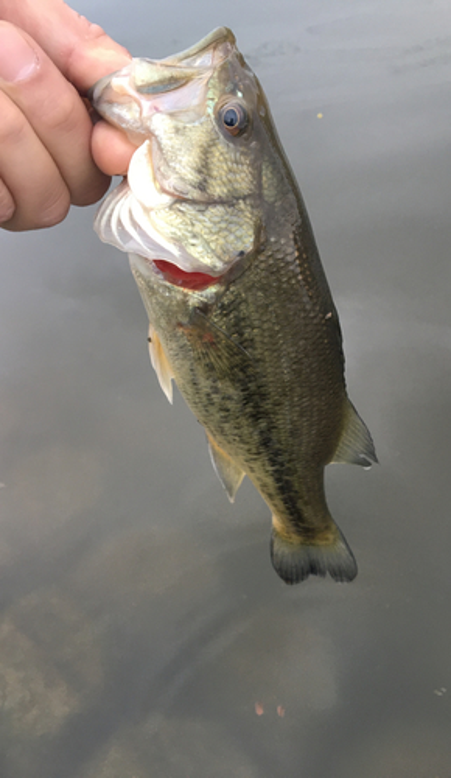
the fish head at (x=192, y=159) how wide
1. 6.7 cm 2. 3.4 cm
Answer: 1
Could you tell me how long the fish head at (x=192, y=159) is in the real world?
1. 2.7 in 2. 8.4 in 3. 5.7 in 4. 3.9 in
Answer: 4
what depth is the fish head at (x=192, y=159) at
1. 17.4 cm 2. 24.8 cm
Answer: 2
